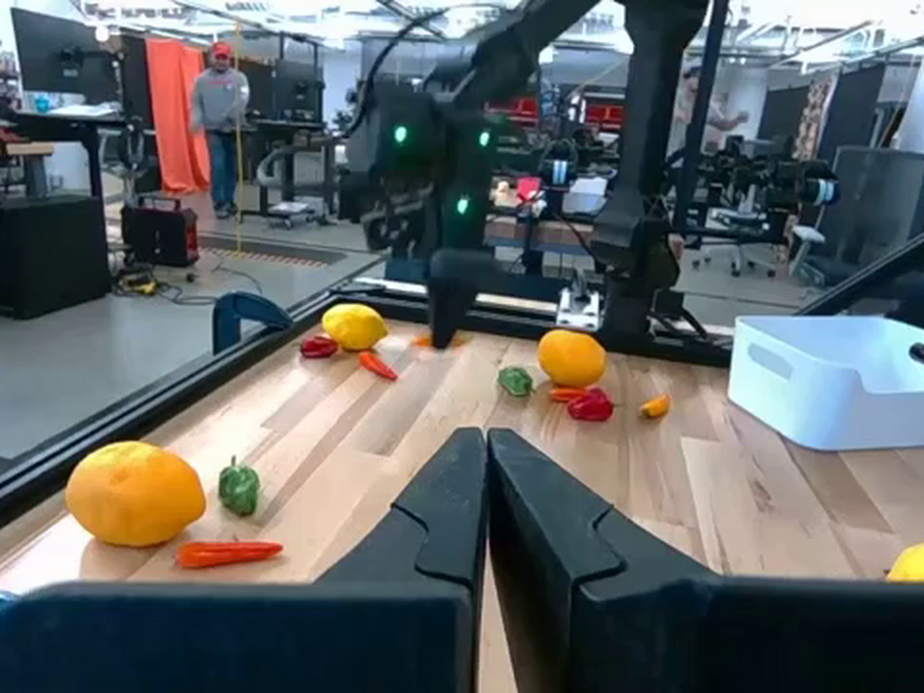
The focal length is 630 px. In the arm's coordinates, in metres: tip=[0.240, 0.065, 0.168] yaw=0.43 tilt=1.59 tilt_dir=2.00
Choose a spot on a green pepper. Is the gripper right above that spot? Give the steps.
Green pepper: at (239, 478)
Spot straight below the gripper: below the picture
Error right in the picture ≈ -0.126 m
Error up in the picture ≈ 0.253 m
Picture right, in the arm's axes = (cos(yaw), sin(yaw)) = (cos(0.43), sin(0.43)) = (0.909, 0.417)
Picture up, in the arm's axes = (-sin(yaw), cos(yaw)) = (-0.417, 0.909)
Move = error right · picture right + error up · picture up = -0.126 · (0.909, 0.417) + 0.253 · (-0.417, 0.909) = (-0.220, 0.177) m
Target = tip + move = (0.240, 0.065) + (-0.220, 0.177) = (0.020, 0.242) m
Length of the move = √((-0.220)² + 0.177²) = 0.282 m
Lined up (within 0.02 m)? 0.282 ≥ 0.02, so no
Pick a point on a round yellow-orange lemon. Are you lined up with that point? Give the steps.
Round yellow-orange lemon: at (135, 499)
Spot straight below the gripper: below the picture
Error right in the picture ≈ -0.166 m
Error up in the picture ≈ 0.197 m
Picture right, in the arm's axes = (cos(yaw), sin(yaw)) = (cos(0.43), sin(0.43)) = (0.909, 0.417)
Picture up, in the arm's axes = (-sin(yaw), cos(yaw)) = (-0.417, 0.909)
Move = error right · picture right + error up · picture up = -0.166 · (0.909, 0.417) + 0.197 · (-0.417, 0.909) = (-0.233, 0.110) m
Target = tip + move = (0.240, 0.065) + (-0.233, 0.110) = (0.007, 0.175) m
Length of the move = √((-0.233)² + 0.110²) = 0.258 m
Lined up (within 0.02 m)? 0.258 ≥ 0.02, so no
